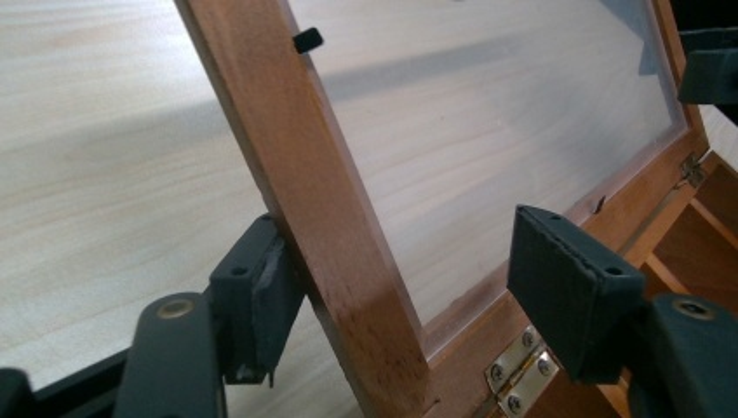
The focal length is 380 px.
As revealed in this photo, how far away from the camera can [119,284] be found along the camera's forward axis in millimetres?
128

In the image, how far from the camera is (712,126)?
38.1 centimetres

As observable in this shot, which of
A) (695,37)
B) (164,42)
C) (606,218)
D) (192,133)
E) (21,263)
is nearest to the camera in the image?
(21,263)

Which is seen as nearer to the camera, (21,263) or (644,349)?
(644,349)

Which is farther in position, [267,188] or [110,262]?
[110,262]

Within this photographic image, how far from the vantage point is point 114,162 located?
0.490 ft

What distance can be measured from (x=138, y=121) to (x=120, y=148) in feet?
0.05

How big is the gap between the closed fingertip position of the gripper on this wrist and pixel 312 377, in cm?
6.4

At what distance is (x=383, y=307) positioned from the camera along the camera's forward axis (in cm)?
8.0

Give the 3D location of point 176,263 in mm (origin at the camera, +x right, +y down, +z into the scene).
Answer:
(-71, 20, 138)

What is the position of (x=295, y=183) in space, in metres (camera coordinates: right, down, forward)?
(-0.015, -0.005, 0.074)

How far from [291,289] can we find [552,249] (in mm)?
54

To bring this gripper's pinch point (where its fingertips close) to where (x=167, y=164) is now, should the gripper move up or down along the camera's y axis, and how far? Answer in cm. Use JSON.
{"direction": "up", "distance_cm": 2.6}

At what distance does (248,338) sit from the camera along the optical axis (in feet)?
0.21

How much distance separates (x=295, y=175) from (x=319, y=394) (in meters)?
0.09

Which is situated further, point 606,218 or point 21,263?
point 606,218

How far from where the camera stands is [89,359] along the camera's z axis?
0.12m

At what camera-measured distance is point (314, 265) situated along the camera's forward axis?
74 mm

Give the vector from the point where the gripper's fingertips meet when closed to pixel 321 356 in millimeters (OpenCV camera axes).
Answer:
(-27, 47, 26)

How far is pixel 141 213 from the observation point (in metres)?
0.14

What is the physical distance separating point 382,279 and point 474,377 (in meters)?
0.03

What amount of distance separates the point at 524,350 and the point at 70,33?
0.741ft

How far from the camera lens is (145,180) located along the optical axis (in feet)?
0.49

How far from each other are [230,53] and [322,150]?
25 millimetres

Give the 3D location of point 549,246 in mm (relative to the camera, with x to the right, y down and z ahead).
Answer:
(37, 8, 78)

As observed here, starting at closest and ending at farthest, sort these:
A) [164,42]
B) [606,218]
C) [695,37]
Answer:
1. [606,218]
2. [164,42]
3. [695,37]

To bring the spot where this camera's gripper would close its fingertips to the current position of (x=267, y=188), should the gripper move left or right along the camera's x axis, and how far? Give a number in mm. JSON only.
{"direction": "left", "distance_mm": 29}
